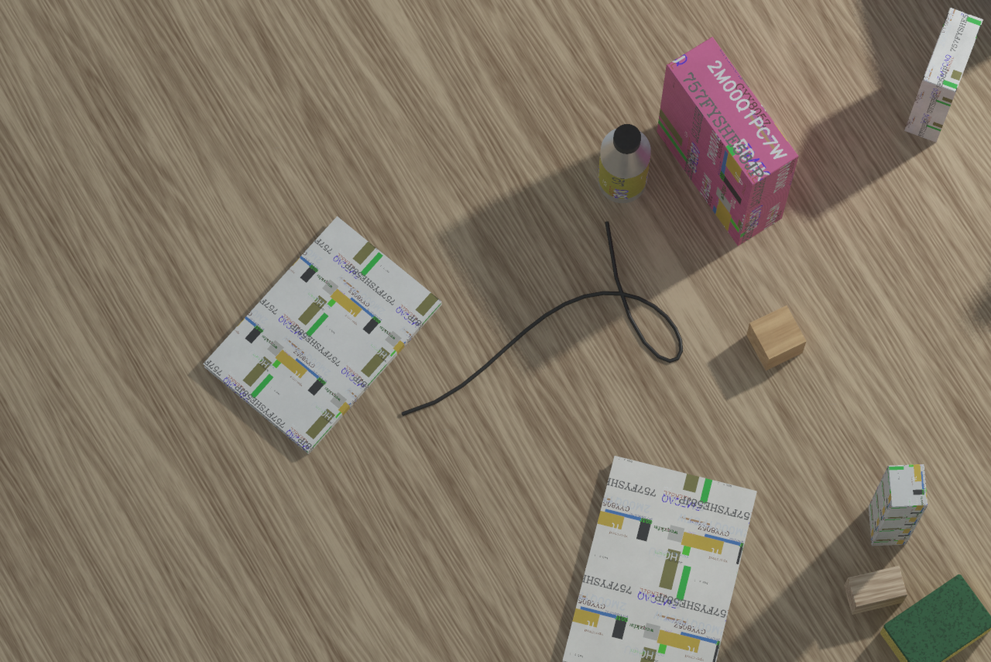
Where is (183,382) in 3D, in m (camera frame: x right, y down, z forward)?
(-0.343, 0.057, 3.528)

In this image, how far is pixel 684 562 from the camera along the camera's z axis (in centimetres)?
345.5

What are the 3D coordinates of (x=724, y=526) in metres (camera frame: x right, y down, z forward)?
(0.247, 0.211, 3.467)

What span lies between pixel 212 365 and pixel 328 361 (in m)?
0.13

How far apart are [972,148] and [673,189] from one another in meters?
0.34

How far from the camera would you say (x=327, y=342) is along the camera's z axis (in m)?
3.53

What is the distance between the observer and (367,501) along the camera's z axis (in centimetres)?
349.0

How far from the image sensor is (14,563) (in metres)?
3.47

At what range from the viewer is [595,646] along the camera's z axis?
3.43m

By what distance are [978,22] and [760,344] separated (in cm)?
42.0

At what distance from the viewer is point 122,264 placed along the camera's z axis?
356.7cm

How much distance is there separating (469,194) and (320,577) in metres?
0.47

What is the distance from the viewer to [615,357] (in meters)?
3.54

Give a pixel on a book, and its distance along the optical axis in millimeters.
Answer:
[322,335], 3530 millimeters

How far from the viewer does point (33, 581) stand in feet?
11.37
